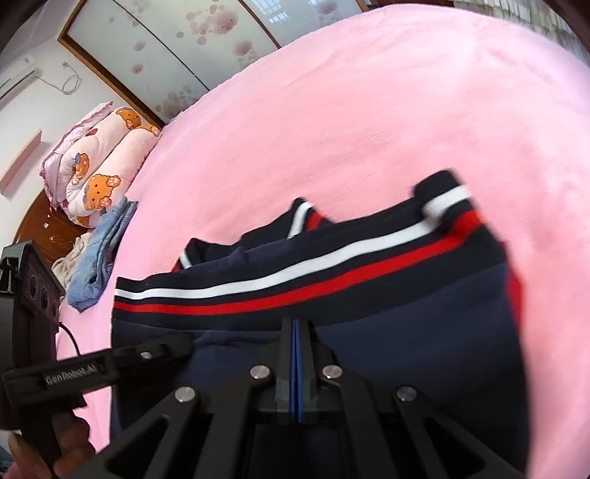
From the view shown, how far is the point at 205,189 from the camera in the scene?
27.5cm

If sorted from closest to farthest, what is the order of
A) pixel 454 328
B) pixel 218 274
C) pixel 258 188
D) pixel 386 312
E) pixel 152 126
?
1. pixel 454 328
2. pixel 386 312
3. pixel 218 274
4. pixel 258 188
5. pixel 152 126

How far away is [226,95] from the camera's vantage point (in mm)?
701

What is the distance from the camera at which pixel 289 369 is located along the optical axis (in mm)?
81

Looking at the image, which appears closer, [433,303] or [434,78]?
[433,303]

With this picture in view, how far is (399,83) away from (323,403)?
275 mm

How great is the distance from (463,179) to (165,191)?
1.431 feet

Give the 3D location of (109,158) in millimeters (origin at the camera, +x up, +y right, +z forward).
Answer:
(435, -934, 898)

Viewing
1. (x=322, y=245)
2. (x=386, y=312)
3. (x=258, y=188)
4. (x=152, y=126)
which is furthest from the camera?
(x=152, y=126)

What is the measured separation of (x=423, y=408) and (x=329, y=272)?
0.086m

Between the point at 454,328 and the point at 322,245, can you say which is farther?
the point at 322,245

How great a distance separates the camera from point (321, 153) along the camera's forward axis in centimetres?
18.8

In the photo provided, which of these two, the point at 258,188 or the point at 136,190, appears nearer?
the point at 258,188

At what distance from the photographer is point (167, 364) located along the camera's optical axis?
5.32 inches

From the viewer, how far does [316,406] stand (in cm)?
6.7

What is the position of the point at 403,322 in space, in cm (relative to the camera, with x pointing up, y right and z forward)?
(-3.9, 5.3, 10.3)

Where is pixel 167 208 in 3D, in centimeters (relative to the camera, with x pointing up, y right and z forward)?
(5.0, -19.2, 32.7)

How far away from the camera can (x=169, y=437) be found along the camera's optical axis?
1.73 inches

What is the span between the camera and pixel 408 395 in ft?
0.220

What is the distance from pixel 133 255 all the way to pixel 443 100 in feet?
1.442

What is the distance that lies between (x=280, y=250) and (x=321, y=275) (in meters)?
0.032

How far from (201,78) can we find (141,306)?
6.887 ft

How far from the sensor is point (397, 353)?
0.096 metres
